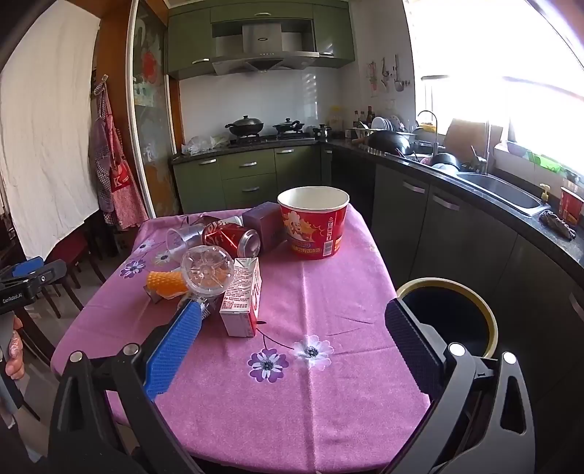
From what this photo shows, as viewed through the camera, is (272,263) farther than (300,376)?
Yes

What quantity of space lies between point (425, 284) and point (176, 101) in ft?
7.898

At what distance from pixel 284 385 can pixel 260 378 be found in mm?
29

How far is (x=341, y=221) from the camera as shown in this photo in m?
0.392

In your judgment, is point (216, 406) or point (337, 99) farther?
point (337, 99)

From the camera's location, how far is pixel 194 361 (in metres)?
0.238

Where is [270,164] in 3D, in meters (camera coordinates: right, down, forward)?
(-0.167, -0.627, 1.811)

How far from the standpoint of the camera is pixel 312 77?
192.6 centimetres

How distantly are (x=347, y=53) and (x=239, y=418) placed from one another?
245.6 centimetres

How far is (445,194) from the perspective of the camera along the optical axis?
62.7cm

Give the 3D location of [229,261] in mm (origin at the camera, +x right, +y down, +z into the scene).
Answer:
(-69, 24, 248)

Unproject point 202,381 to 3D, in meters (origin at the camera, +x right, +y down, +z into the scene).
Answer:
(-0.103, 0.167, 0.214)

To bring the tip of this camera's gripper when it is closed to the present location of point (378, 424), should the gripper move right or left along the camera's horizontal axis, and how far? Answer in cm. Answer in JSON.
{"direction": "right", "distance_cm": 8.8}

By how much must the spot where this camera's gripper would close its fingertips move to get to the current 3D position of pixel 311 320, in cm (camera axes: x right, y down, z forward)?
(2.8, 7.3, 16.5)

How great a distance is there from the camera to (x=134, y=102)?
959 mm

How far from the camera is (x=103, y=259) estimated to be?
1828 millimetres

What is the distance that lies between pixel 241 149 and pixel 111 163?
1.029m

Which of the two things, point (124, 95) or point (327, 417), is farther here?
point (124, 95)

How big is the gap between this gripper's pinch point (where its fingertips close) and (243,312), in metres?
0.143

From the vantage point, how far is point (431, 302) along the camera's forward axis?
0.404m

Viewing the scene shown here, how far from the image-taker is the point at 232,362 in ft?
0.790

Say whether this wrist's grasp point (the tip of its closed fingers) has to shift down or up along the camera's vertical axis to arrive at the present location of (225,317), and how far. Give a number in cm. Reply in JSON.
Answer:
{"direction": "down", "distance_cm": 5.7}

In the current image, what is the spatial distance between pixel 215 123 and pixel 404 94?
1756mm

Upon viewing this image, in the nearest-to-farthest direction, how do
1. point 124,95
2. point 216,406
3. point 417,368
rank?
point 417,368
point 216,406
point 124,95

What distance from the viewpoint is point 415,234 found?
2.753 ft

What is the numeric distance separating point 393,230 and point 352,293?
787 mm

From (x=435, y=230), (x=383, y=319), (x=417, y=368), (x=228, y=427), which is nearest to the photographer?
(x=417, y=368)
